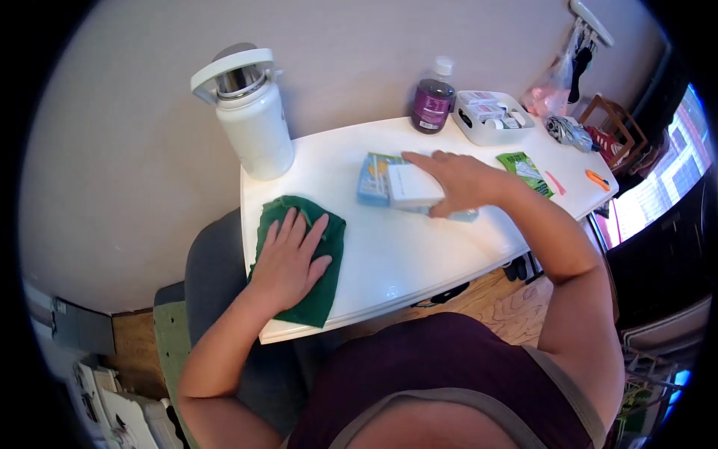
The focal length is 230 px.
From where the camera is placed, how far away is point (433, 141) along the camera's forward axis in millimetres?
449

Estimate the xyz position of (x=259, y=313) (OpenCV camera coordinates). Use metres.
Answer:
(-0.139, 0.111, 0.251)

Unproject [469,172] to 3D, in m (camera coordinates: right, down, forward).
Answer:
(0.131, -0.070, 0.279)

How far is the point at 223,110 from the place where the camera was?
0.784ft

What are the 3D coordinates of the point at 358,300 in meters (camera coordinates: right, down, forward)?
(-0.015, 0.106, 0.314)

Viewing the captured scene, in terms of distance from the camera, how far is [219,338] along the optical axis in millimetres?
222

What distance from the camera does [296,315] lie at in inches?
11.23

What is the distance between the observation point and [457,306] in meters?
1.390

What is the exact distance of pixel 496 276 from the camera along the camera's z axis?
1542 mm

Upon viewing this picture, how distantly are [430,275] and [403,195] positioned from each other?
0.415 ft

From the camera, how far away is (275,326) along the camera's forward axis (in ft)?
0.933

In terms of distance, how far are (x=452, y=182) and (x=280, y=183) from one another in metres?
0.288

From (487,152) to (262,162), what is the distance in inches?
18.26

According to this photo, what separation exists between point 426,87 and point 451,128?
14.2 cm

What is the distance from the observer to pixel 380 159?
0.377 metres

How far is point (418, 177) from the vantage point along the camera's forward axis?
0.326m

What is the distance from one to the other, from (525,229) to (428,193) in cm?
14.9

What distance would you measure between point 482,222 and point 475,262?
0.262 ft
